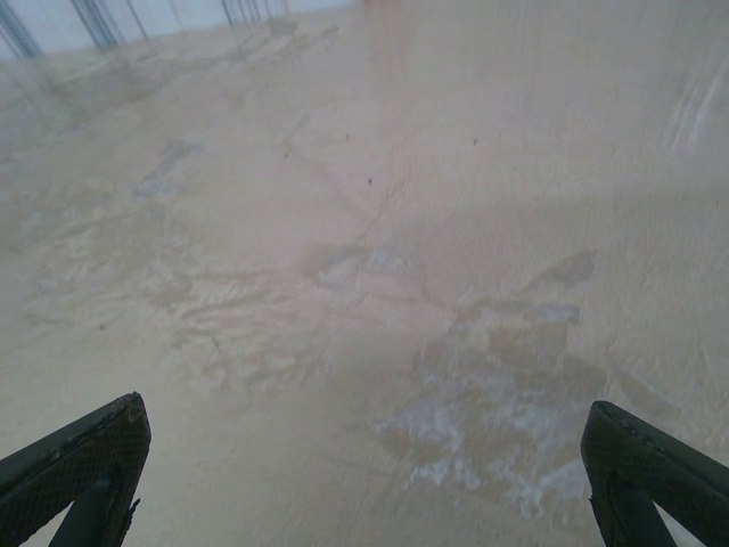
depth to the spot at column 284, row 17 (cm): 40
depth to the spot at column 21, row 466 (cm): 6
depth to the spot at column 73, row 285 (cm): 23
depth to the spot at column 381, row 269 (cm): 20
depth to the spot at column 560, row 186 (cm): 22
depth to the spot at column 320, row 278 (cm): 21
